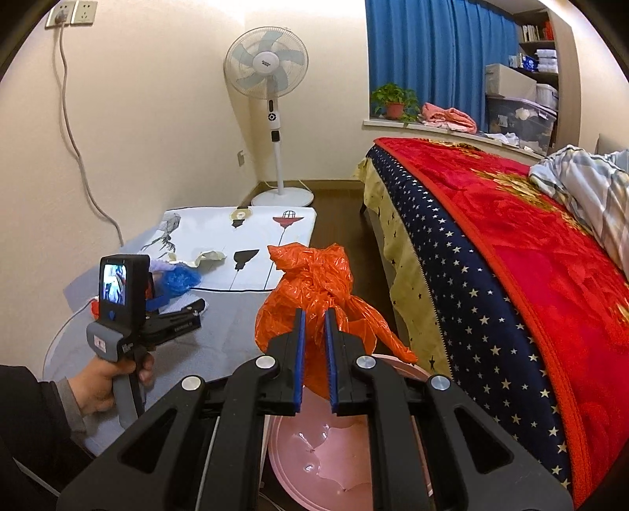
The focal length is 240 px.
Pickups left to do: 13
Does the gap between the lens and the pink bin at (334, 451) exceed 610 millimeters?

no

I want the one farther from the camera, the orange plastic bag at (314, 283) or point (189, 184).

That would be point (189, 184).

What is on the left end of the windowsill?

A potted green plant.

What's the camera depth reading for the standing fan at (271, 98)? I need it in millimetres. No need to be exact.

The camera is 1124 millimeters from the standing fan at (271, 98).

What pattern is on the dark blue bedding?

Small stars.

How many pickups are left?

There are 13 pickups left.

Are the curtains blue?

Yes, they are blue.

